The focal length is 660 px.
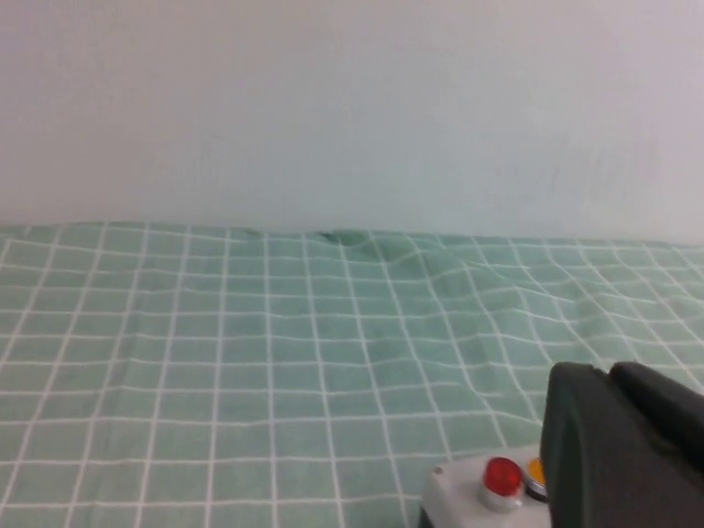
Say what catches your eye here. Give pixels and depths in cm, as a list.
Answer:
- red button [503,476]: 42.5 cm

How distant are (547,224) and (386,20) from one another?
0.356 metres

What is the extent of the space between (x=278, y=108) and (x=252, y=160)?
7.3 cm

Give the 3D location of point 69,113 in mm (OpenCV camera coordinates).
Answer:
(-310, -180, 759)

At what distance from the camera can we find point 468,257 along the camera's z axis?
846 millimetres

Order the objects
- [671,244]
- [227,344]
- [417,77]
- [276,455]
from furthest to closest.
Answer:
[671,244] > [417,77] > [227,344] > [276,455]

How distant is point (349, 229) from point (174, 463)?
428 mm

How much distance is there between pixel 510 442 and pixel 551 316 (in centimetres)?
22.2

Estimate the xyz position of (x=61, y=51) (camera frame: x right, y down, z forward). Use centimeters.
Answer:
(-30.3, -23.8, 72.0)

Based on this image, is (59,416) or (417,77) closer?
(59,416)

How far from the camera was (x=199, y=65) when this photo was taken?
29.24 inches

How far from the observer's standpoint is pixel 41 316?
2.251 feet

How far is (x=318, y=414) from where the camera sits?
1.925ft

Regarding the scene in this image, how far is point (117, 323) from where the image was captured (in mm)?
682

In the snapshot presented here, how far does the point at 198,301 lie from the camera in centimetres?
72.7

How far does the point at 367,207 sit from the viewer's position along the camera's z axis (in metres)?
0.864

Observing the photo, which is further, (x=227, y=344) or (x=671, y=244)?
(x=671, y=244)

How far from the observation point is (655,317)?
76.2 centimetres
